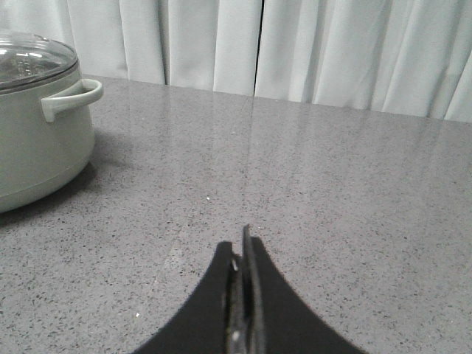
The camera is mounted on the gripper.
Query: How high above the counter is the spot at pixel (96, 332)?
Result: It's 0.0 cm up.
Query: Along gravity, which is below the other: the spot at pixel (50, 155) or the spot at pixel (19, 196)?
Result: It's the spot at pixel (19, 196).
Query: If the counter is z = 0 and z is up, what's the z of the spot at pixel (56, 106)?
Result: It's 11.7 cm up.
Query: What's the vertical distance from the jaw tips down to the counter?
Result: The tips are 16.3 cm up.
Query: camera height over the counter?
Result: It's 24.7 cm up.
